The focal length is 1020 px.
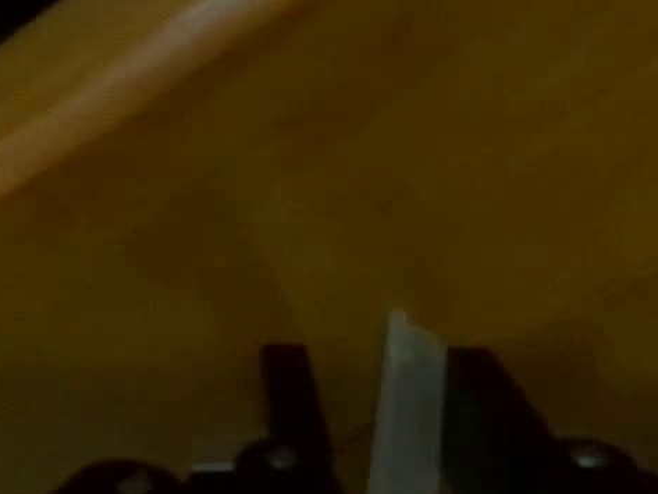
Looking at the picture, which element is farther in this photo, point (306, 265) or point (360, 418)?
point (360, 418)

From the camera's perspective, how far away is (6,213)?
0.15m

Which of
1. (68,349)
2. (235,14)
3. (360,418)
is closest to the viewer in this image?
(235,14)

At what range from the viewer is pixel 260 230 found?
158 mm

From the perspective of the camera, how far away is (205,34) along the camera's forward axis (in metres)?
0.14

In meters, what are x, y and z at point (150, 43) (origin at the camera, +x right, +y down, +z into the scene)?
(-0.025, -0.029, 0.143)

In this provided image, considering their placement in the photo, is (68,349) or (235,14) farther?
(68,349)

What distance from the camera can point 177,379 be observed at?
0.561 ft

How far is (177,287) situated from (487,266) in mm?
52

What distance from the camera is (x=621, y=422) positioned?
204 millimetres

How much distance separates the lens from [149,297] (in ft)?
0.53

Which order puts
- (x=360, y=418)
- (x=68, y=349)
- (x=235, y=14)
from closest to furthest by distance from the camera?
(x=235, y=14), (x=68, y=349), (x=360, y=418)

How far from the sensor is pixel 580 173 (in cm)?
16.7

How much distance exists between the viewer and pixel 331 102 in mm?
149

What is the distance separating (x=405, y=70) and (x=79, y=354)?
2.69 inches

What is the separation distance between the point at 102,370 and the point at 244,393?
2.5cm

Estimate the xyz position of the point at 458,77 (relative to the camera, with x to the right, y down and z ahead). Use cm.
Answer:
(1.8, -2.4, 15.2)

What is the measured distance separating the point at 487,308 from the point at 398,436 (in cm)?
2.8

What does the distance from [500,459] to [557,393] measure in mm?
57

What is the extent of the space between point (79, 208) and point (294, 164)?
33mm

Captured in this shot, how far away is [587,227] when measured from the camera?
17.3cm

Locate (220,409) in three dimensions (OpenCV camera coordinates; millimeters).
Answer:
(-19, 29, 177)
